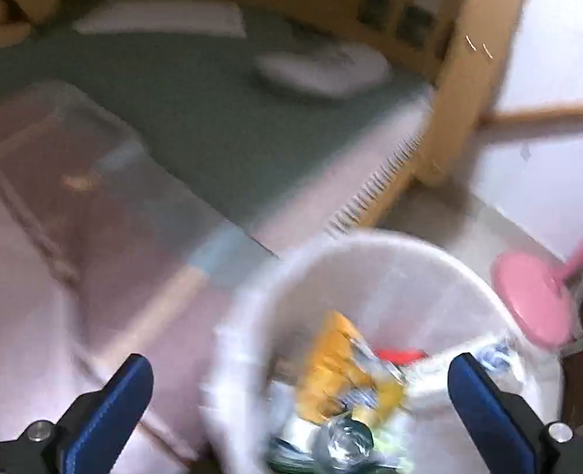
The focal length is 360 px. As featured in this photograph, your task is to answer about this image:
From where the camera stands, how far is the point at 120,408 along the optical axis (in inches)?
3.22

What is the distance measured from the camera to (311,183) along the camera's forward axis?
0.486 m

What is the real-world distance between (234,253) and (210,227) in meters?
0.042

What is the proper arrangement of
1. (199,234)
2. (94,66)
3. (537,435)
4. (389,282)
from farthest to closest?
(94,66) > (199,234) > (389,282) > (537,435)

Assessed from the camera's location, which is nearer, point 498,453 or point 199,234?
point 498,453

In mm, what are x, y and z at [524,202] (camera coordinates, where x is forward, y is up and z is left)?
(1053, 131, -804)

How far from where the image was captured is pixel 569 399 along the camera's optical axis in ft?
2.396

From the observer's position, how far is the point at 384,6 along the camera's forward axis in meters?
0.919

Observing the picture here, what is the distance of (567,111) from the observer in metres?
0.795

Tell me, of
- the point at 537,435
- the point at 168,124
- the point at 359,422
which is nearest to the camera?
the point at 537,435

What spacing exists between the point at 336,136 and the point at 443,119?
20.3 centimetres

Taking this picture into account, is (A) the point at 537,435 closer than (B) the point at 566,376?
Yes

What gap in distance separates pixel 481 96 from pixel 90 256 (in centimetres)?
62.3

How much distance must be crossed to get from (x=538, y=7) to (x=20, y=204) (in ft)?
4.148

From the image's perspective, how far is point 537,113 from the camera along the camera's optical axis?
869 millimetres

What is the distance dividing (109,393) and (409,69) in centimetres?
115.8

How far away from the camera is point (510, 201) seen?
1.085m

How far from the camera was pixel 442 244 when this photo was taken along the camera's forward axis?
41.41 inches

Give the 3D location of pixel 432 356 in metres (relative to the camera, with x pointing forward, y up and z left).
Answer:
(0.341, -0.125, -0.148)

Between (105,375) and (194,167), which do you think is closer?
(105,375)

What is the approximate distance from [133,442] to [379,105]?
759 millimetres

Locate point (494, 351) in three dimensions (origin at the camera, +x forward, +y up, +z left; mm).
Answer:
(292, -108, -194)

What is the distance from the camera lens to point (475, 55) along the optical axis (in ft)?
1.606
